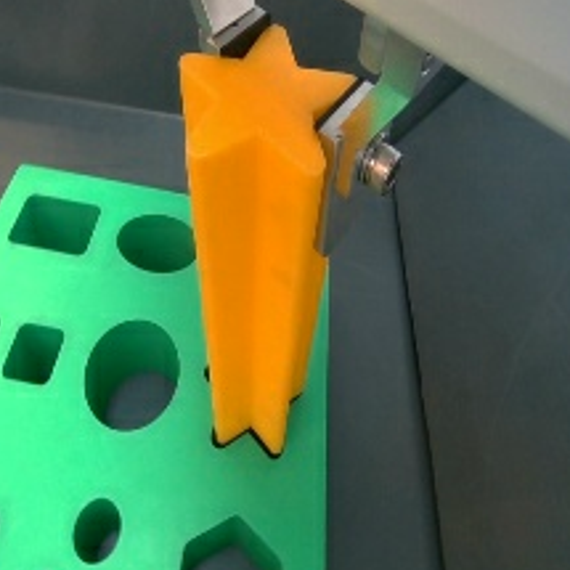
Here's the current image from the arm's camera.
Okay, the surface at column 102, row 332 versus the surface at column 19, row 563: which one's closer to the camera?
the surface at column 19, row 563

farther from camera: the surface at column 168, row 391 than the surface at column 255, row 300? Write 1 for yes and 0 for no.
1

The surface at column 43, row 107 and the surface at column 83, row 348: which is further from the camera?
the surface at column 43, row 107

